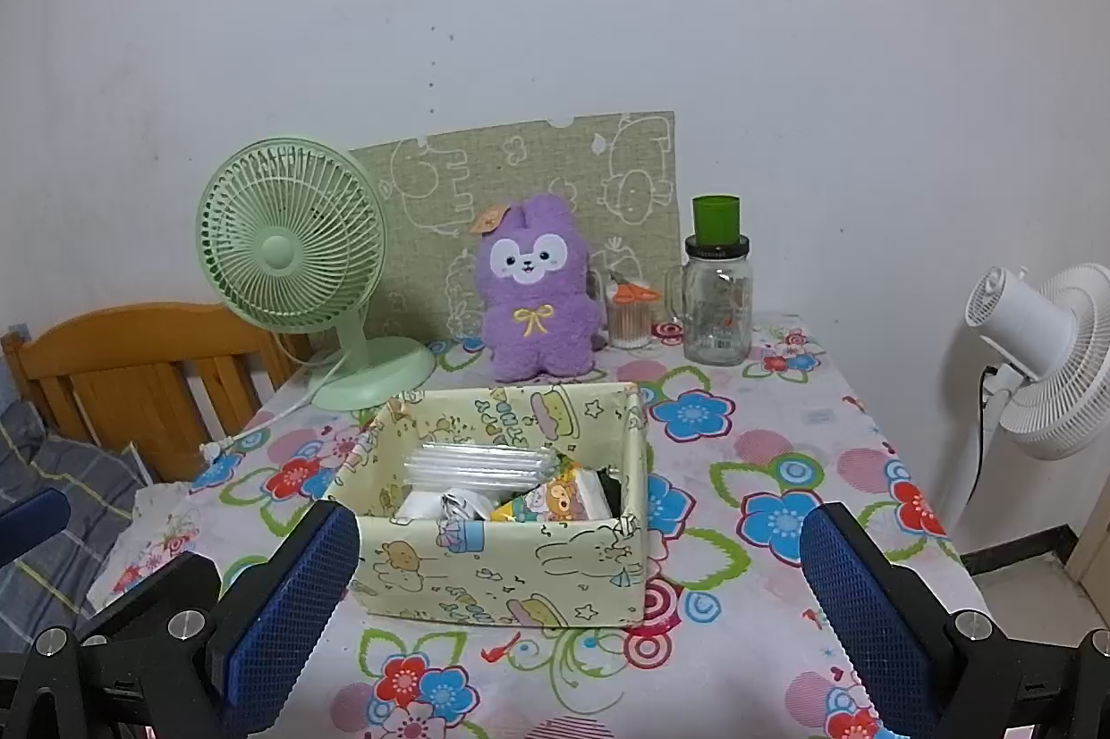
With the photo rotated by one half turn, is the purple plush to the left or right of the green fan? left
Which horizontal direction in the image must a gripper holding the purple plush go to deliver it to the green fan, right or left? left
